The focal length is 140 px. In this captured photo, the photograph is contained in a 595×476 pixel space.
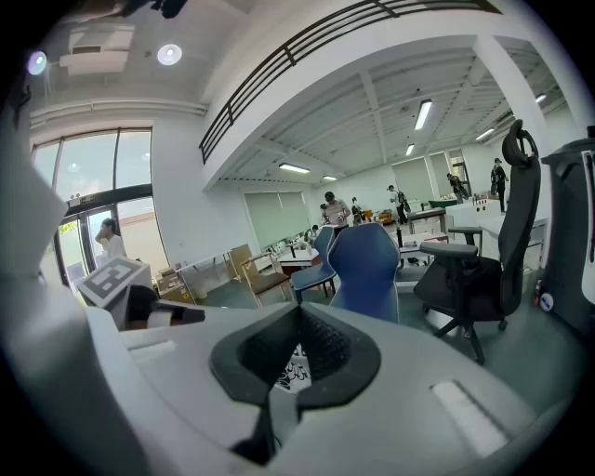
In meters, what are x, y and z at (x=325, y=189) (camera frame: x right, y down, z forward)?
(1.120, -1.971, 5.772)

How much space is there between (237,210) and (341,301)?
378.8cm

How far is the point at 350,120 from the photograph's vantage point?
6.743 ft

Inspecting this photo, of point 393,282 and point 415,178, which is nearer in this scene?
point 393,282

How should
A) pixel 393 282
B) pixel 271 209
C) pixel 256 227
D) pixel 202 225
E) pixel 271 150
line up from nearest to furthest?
pixel 393 282, pixel 271 150, pixel 202 225, pixel 256 227, pixel 271 209

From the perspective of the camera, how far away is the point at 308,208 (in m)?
5.535

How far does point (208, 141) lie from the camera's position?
2707 millimetres

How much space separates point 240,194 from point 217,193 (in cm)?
71.9

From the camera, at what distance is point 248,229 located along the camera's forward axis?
4.027 meters

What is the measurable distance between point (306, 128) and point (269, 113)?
44.25 inches

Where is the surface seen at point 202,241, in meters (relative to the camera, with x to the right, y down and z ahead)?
(-2.328, 0.142, 2.964)

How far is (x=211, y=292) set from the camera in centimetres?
268.3

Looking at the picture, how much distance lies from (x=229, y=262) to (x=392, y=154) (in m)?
6.334

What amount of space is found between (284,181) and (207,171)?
3.176 metres

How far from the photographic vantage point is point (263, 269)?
412.3 cm

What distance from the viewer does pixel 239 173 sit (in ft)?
11.283

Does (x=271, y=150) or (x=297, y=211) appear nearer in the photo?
(x=271, y=150)

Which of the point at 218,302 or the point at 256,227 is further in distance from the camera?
the point at 256,227

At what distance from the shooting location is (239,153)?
82.97 inches

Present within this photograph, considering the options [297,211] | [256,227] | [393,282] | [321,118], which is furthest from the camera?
[297,211]

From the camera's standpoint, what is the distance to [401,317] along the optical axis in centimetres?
93.4

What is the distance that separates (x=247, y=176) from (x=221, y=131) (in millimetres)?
1534

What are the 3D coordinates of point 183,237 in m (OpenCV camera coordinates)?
(-2.617, 0.050, 2.642)
